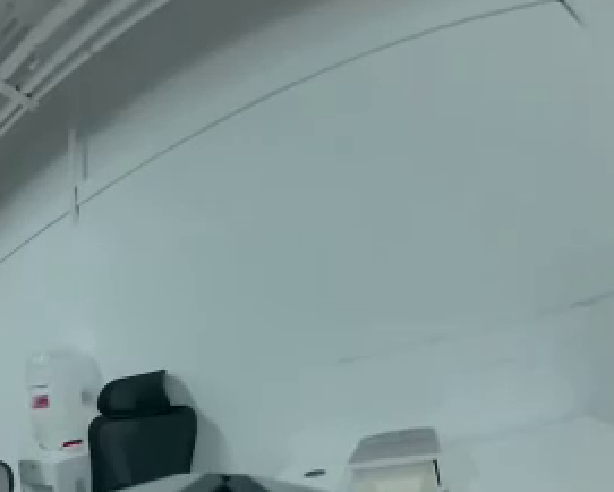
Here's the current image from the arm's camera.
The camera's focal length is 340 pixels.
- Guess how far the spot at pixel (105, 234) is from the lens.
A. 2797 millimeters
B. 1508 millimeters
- B. 1508 millimeters
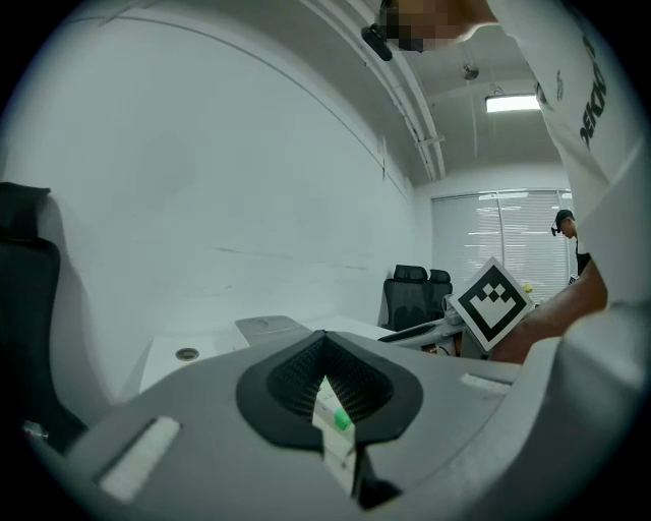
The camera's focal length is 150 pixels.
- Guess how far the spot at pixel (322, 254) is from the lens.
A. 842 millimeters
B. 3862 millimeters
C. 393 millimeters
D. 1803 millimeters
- A. 842 millimeters
